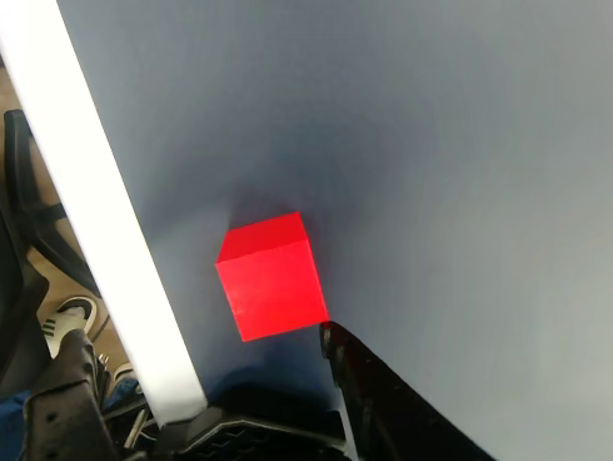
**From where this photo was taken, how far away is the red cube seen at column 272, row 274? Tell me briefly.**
It's about 0.115 meters away.

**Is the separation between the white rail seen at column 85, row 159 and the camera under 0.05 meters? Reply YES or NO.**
NO

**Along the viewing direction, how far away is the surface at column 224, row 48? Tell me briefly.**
About 0.120 meters.

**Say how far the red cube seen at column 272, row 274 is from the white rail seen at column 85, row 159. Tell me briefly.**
My estimate is 0.102 meters.

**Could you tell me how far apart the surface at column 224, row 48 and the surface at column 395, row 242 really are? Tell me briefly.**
About 0.120 meters, straight-line.

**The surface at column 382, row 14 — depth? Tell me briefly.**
0.123 meters or so.

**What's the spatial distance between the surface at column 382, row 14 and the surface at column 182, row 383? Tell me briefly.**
Roughly 0.212 meters.

